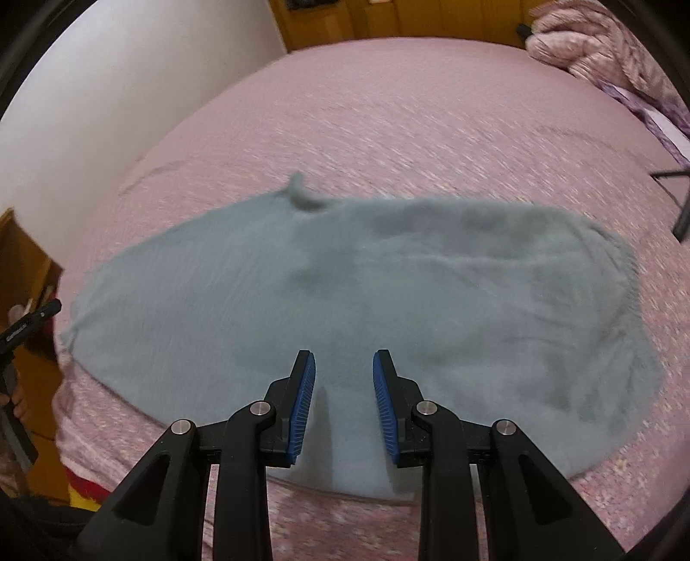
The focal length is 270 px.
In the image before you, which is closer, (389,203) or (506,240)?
(506,240)

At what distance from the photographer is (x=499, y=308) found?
13.9 centimetres

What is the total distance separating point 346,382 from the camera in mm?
140

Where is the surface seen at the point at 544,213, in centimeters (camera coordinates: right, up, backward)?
(15.4, 5.9, -16.0)

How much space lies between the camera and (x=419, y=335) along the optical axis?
0.143 metres

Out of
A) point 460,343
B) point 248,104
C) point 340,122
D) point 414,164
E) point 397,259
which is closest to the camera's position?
point 460,343

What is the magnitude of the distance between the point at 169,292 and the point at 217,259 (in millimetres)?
60

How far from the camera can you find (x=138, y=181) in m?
0.422

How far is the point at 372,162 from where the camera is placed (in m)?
0.237

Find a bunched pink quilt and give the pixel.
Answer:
(604, 47)

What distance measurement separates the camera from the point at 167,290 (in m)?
0.208

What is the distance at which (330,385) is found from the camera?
140mm

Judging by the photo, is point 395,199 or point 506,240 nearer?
point 506,240

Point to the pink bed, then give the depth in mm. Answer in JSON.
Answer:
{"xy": [388, 108], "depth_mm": 308}

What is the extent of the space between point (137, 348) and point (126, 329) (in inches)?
1.47

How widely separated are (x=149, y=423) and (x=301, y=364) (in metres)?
0.161

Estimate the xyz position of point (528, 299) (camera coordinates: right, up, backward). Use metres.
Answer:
(0.112, -0.007, -0.137)

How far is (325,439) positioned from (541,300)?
151 mm

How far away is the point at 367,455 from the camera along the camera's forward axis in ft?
0.379
